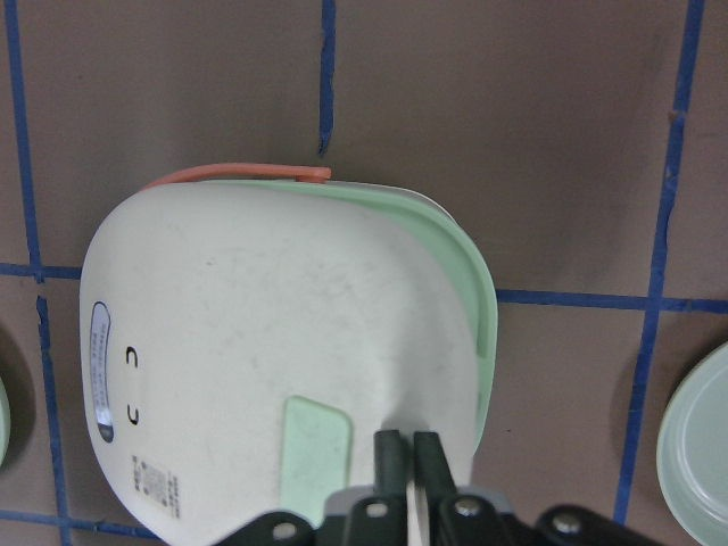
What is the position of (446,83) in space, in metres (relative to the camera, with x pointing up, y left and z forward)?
(0.145, -0.059, 0.409)

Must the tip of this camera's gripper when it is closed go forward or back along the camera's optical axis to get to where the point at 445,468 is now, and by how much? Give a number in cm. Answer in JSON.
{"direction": "back", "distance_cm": 2.5}

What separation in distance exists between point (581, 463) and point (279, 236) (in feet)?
1.203

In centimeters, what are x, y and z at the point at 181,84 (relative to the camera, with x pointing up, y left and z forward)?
(15.2, 15.6, 43.2)

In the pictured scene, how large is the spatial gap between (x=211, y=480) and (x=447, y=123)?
308 mm

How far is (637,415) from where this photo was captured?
434 millimetres

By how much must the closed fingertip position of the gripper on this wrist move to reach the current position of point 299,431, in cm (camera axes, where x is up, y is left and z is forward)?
(-0.5, 3.9, 5.2)

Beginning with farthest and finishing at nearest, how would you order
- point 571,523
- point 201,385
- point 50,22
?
1. point 50,22
2. point 201,385
3. point 571,523

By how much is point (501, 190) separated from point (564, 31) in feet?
0.412

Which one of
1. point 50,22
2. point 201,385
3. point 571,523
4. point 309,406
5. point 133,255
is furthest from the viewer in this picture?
point 50,22

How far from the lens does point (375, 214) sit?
21.6 cm

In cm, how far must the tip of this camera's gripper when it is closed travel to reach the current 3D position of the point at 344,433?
4.6

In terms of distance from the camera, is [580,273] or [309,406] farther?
[580,273]

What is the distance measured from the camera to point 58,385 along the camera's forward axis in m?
0.494

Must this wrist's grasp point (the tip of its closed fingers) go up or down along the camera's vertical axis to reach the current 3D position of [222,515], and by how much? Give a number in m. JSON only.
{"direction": "down", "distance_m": 0.045}

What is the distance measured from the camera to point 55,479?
512mm

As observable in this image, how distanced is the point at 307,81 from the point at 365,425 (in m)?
0.311

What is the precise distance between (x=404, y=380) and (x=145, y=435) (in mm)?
135

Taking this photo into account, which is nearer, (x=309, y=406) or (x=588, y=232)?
(x=309, y=406)

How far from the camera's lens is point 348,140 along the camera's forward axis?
42.5 centimetres

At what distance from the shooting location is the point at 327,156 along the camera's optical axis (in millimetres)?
429

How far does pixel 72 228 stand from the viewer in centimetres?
46.5

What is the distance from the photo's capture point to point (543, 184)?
41.4cm

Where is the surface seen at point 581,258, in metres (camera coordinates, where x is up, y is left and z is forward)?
(0.009, -0.169, 0.420)

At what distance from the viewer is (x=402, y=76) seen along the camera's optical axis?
41.2 cm

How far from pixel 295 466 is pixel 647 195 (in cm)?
34.1

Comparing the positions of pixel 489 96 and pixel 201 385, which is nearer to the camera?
pixel 201 385
